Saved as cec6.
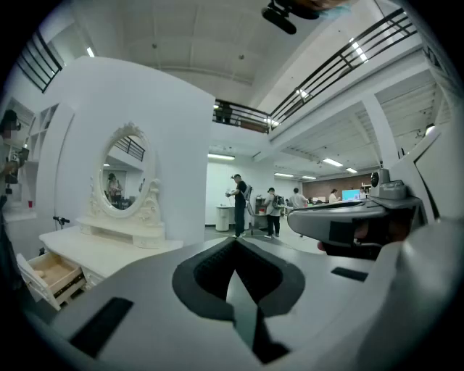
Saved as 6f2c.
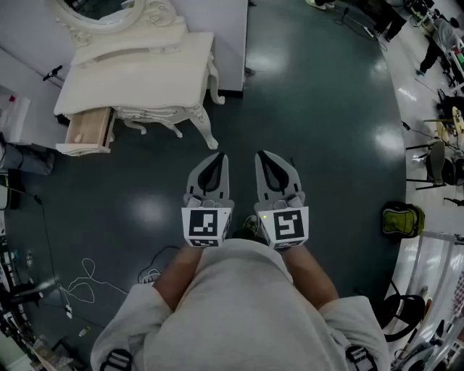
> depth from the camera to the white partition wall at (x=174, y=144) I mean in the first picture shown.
roughly 73 cm
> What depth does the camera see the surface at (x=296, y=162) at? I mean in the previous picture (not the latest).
roughly 364 cm
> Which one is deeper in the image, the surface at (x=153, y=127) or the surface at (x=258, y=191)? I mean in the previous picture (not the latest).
the surface at (x=258, y=191)
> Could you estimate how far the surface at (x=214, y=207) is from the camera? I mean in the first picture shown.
roughly 321 cm
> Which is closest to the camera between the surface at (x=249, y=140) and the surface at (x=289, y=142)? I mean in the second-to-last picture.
the surface at (x=289, y=142)
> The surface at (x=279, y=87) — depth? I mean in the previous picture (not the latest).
roughly 262 cm
